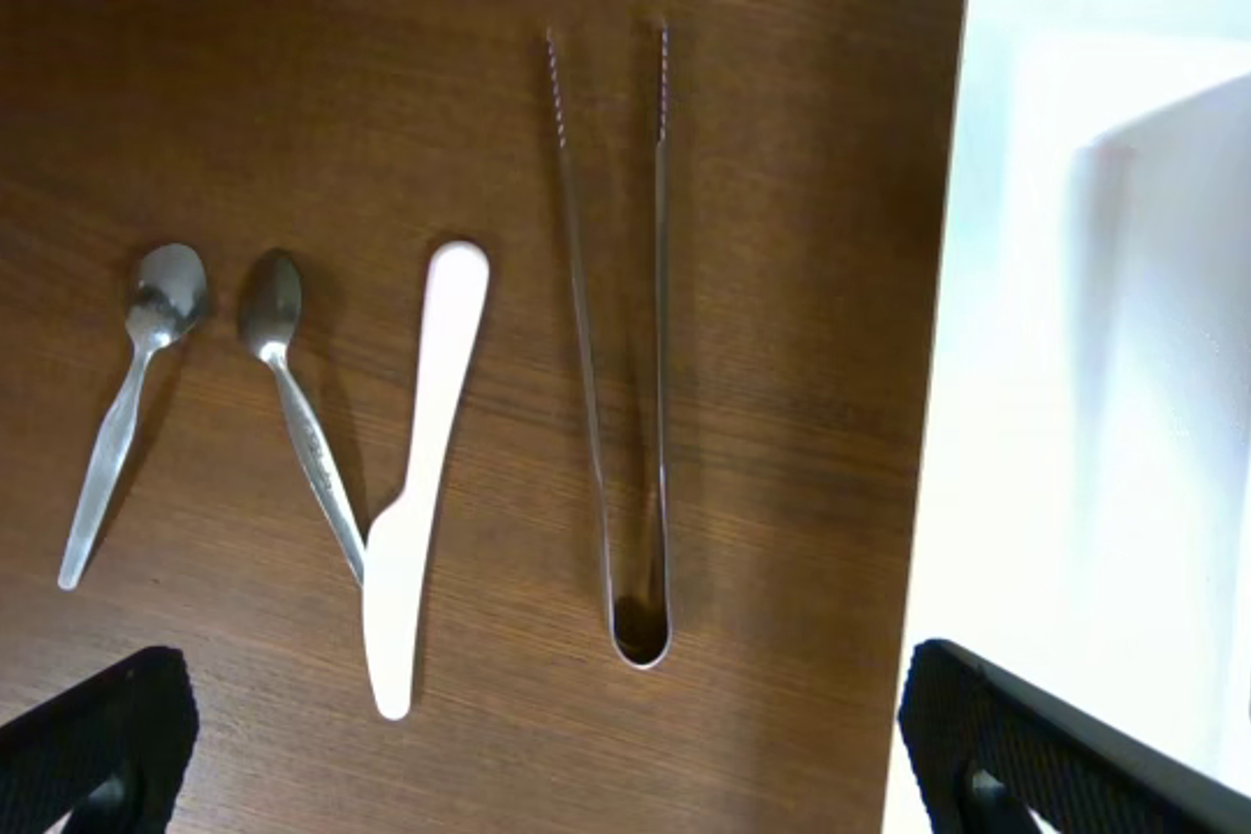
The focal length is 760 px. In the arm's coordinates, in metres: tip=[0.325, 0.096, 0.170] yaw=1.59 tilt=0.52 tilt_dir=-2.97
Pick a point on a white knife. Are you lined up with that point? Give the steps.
White knife: at (399, 533)
Spot straight below the gripper: (592, 540)
Offset right in the image ≈ -0.071 m
Offset up in the image ≈ 0.000 m
Image right, in the arm's axes = (cos(yaw), sin(yaw)) = (cos(1.59), sin(1.59)) = (-0.019, 1.000)
Image up, in the arm's axes = (-sin(yaw), cos(yaw)) = (-1.000, -0.019)
Move = offset right × image right + offset up × image up = -0.071 × (-0.019, 1.000) + 0.000 × (-1.000, -0.019) = (0.001, -0.071) m
Target = tip + move = (0.325, 0.096) + (0.001, -0.071) = (0.326, 0.025) m
Distance to move = √(0.001² + (-0.071)²) = 0.071 m
Lined up (within 0.02 m)? 0.071 ≥ 0.02, so no
